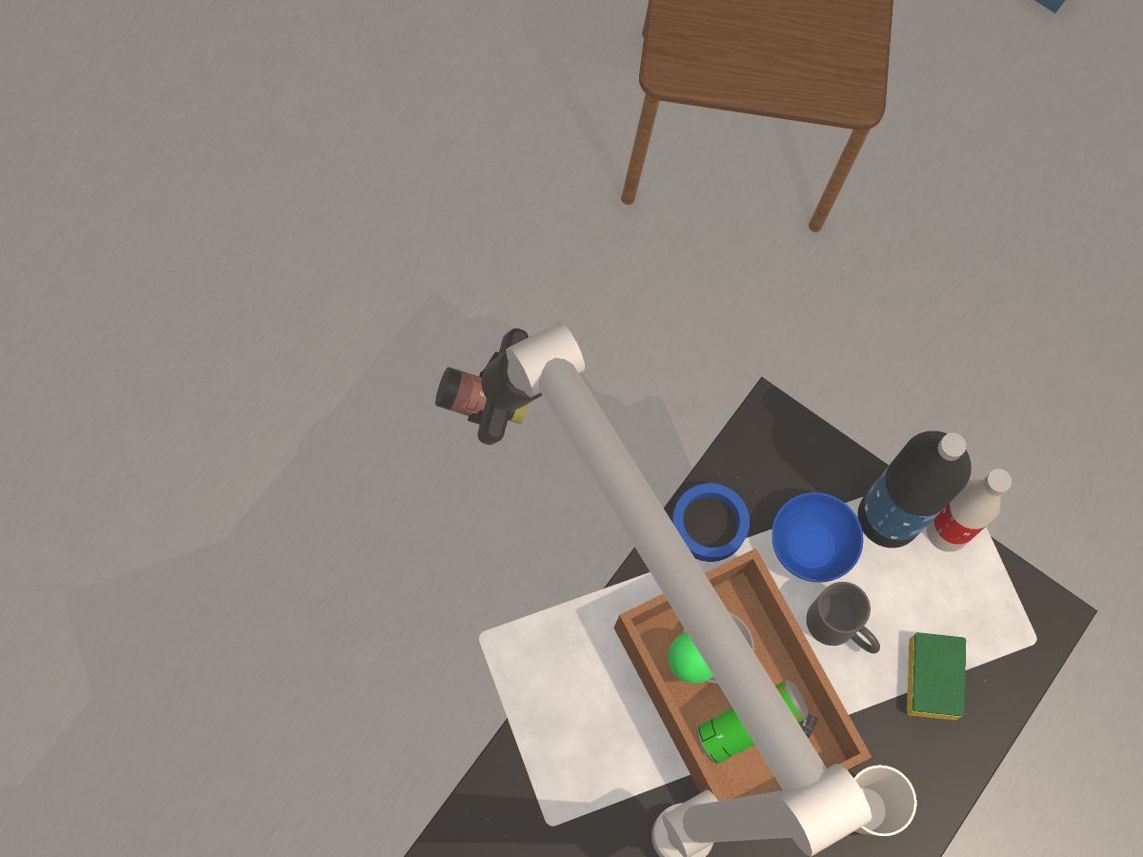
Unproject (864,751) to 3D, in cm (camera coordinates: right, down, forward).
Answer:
(36.6, 40.4, 224.5)

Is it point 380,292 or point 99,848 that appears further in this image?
point 380,292

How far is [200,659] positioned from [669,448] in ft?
3.128

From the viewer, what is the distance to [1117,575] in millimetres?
3419

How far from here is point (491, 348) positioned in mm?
3469

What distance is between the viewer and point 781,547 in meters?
2.387

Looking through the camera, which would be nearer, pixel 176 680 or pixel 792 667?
pixel 792 667

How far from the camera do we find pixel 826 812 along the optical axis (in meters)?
1.553

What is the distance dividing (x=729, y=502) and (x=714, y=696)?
0.854ft

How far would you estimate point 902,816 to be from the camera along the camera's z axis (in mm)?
2231

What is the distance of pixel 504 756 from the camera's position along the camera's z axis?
7.492 ft

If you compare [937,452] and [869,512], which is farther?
[869,512]

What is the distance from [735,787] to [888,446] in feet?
4.309

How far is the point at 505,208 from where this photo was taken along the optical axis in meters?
3.567

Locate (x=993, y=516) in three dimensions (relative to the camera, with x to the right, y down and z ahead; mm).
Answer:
(537, 112, 2284)

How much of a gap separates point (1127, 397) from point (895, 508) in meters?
1.447

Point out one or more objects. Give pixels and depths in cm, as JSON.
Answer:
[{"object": "ball", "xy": [688, 661], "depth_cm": 225.7}, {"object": "bowl", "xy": [817, 537], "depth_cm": 240.5}]

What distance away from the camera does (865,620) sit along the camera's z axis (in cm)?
229.7
